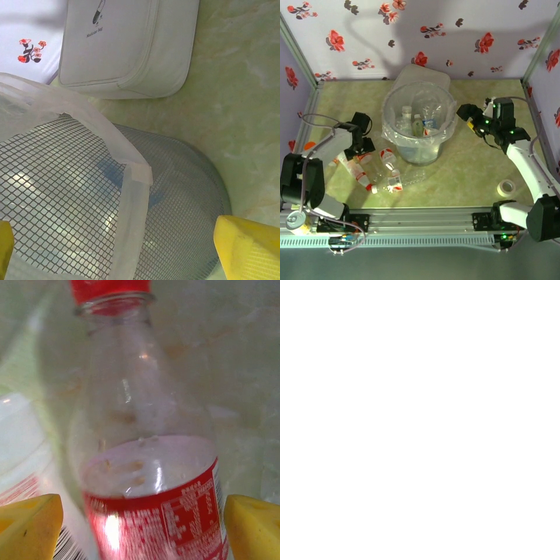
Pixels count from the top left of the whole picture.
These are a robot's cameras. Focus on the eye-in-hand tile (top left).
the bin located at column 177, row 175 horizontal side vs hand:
right
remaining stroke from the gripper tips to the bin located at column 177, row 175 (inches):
5
